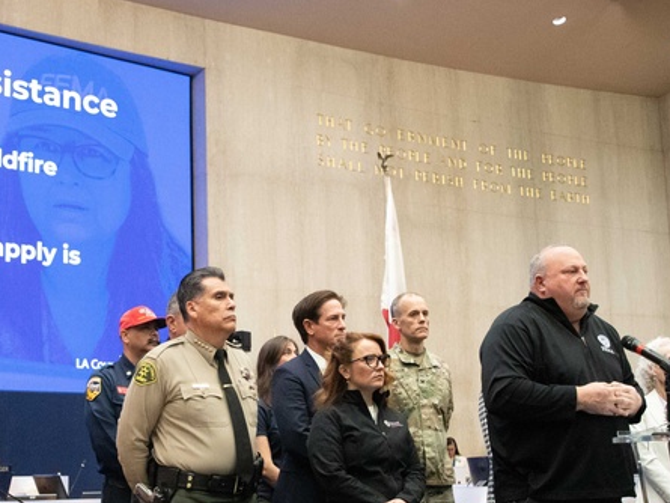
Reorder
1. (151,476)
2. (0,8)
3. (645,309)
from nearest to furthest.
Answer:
(151,476)
(0,8)
(645,309)

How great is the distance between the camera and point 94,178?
8.69m

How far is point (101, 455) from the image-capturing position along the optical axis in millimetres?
3870

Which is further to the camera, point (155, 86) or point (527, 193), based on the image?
point (527, 193)

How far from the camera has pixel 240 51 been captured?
10291mm

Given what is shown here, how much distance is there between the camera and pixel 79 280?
838cm

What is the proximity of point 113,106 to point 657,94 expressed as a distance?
25.2ft

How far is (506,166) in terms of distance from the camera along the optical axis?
12.2 m

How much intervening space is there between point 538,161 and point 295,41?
3481 millimetres

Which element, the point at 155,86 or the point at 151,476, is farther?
the point at 155,86

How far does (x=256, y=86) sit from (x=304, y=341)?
6.87 m

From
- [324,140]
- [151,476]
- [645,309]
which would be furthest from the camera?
[645,309]

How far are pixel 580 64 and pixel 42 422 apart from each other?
25.4 feet

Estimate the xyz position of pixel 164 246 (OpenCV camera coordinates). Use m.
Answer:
(-1.56, -0.05, 9.08)

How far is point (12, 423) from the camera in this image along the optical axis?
779cm

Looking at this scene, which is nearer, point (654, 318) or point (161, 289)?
point (161, 289)

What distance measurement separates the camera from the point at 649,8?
37.1 feet

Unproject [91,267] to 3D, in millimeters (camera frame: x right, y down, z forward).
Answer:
(-2107, 133, 8474)

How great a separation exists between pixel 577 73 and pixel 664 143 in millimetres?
1847

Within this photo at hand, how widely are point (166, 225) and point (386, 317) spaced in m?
2.36

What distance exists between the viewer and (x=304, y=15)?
10383 mm

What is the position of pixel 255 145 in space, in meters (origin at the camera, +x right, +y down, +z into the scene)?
(-0.82, -1.06, 10.15)

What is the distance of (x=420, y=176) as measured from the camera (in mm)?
11453
